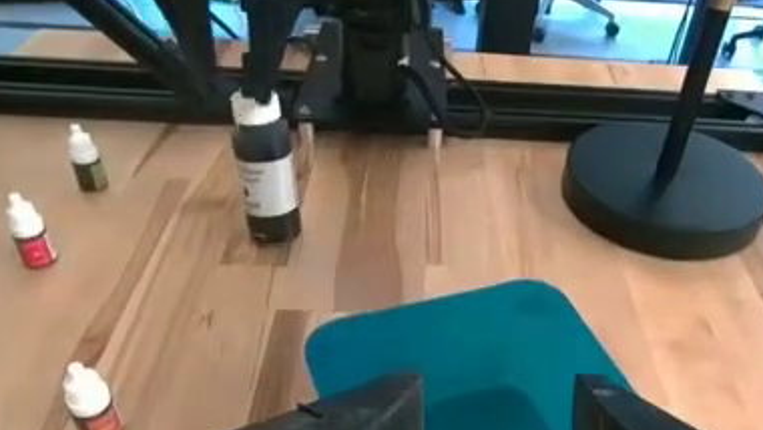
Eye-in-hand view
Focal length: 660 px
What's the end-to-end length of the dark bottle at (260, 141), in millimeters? 91 mm
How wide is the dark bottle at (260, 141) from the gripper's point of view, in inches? 1.2 in
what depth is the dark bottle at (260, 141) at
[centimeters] 38.1 cm
